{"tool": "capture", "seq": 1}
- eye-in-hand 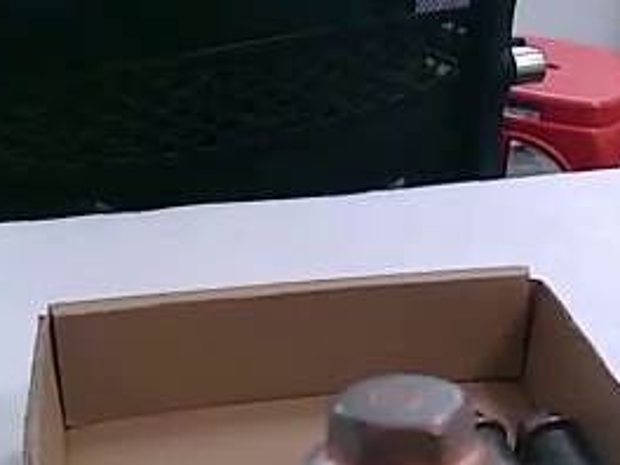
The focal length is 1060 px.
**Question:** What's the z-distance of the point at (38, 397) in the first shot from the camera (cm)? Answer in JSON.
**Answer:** {"result_cm": 28.2}

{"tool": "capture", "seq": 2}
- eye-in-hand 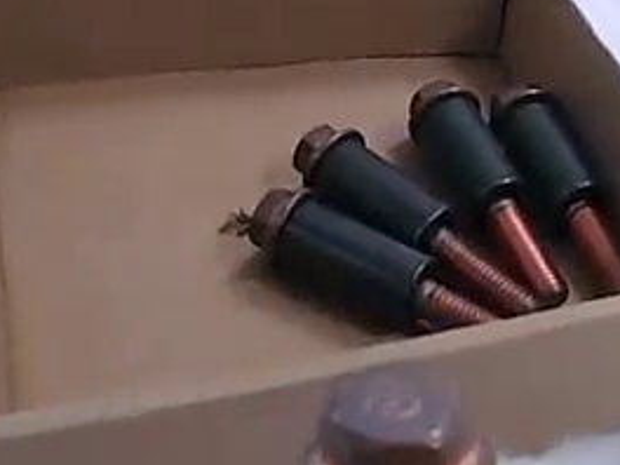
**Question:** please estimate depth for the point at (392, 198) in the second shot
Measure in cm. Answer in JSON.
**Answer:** {"result_cm": 29.8}

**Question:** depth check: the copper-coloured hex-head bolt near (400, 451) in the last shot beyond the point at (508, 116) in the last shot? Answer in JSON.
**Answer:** {"result": false}

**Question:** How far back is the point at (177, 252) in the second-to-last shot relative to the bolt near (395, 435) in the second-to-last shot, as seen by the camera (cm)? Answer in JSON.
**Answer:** {"result_cm": 34.4}

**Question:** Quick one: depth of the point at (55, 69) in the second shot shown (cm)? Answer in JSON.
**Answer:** {"result_cm": 35.9}

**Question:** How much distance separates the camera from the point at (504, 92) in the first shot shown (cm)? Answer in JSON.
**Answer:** {"result_cm": 85.2}

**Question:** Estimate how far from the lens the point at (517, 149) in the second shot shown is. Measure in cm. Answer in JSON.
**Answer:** {"result_cm": 32.1}

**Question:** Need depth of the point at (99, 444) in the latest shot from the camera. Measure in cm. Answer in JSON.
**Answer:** {"result_cm": 22.0}

